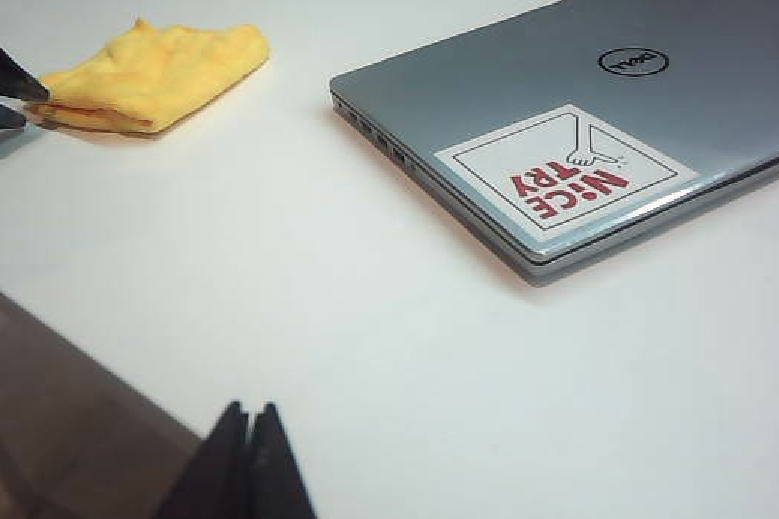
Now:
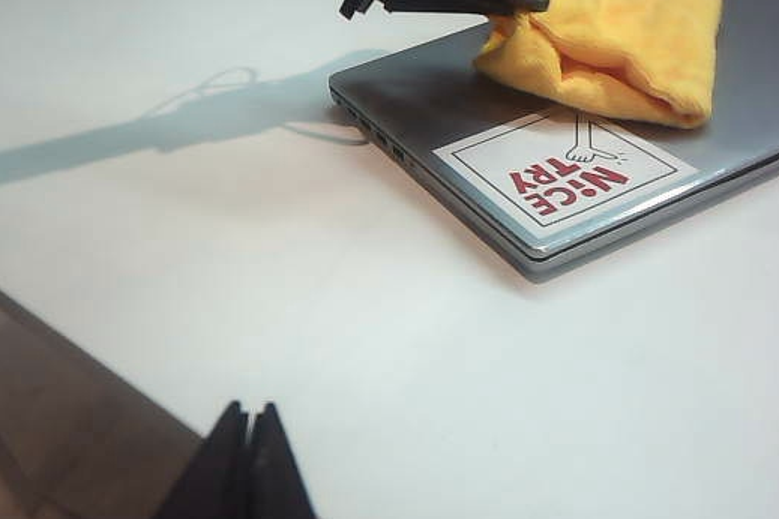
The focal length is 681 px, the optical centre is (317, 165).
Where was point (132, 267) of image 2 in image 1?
[134, 269]
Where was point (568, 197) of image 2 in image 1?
[568, 200]
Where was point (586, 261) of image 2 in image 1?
[586, 265]
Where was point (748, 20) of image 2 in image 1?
[748, 24]
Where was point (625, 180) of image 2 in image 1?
[625, 184]
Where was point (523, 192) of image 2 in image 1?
[523, 196]
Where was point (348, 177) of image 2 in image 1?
[349, 180]
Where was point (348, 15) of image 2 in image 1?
moved
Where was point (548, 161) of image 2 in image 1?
[549, 164]
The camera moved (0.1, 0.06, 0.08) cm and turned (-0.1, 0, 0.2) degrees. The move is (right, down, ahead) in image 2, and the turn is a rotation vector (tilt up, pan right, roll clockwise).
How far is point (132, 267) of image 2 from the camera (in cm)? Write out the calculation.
In image 1: (134, 269)
Lens distortion: small
Corrected for the turn = (134, 269) rotated by (0.1, 0, -0.2) degrees = (134, 268)
Parallax in x = 134 − 132 = 2 px, too small to triangulate
Depth by eye ≈ 36.1 cm
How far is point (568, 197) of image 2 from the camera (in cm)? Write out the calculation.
In image 1: (568, 200)
Lens distortion: small
Corrected for the turn = (568, 200) rotated by (0.1, 0, -0.2) degrees = (568, 198)
Parallax in y = 198 − 197 = 1 px, too small to triangulate
Depth by eye ≈ 32.2 cm
